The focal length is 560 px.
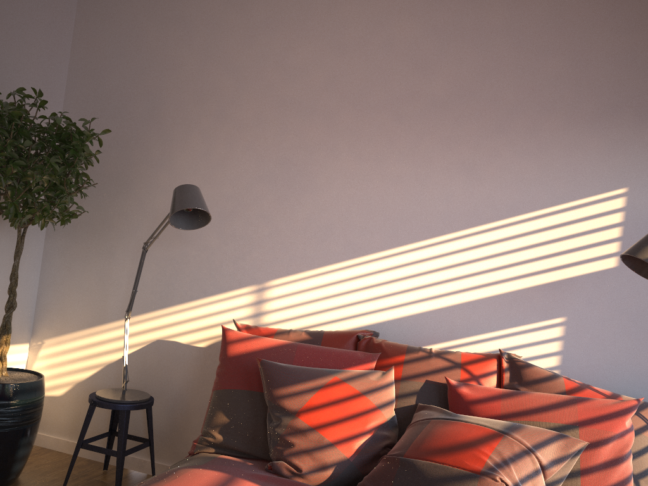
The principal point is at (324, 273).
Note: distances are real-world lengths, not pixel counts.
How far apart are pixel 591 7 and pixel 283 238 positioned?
1.92 m

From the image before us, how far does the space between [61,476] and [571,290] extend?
284 cm

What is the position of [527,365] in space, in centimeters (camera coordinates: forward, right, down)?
(251, 91, 41)

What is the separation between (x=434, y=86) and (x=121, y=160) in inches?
74.9

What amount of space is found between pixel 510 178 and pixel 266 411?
1634 mm

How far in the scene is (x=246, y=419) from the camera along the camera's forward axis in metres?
2.30

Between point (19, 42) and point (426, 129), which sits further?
point (19, 42)

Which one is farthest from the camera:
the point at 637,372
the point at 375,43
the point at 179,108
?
the point at 179,108

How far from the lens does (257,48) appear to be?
3.21 meters

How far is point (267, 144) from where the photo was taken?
316cm

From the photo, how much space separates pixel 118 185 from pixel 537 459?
2757mm

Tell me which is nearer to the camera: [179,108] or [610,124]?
[610,124]

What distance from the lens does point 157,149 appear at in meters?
3.35

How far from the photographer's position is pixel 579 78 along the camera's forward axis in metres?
2.72

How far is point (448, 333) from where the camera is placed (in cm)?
283

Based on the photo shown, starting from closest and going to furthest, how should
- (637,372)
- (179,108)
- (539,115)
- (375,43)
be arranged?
(637,372)
(539,115)
(375,43)
(179,108)

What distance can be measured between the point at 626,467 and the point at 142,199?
281 centimetres

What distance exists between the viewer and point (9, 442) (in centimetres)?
276

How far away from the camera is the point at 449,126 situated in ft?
9.46

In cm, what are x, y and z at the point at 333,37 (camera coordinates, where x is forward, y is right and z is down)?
(308, 5, -130)

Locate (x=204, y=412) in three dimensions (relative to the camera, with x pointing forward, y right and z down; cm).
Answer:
(319, -68, 79)

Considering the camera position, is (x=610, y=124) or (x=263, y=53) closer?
(x=610, y=124)

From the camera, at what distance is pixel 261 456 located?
87.5 inches
